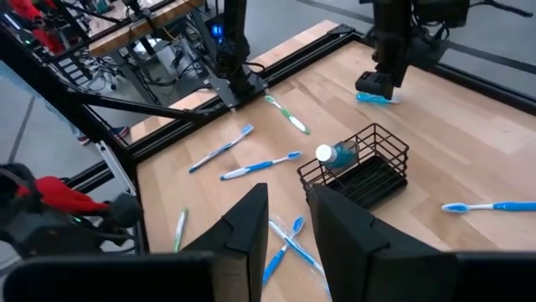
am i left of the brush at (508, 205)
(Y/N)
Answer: Y
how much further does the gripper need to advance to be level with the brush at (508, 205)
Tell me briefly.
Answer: 9.3 inches or so.
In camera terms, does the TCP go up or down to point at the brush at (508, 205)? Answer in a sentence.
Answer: It has to go down to point at the brush at (508, 205).
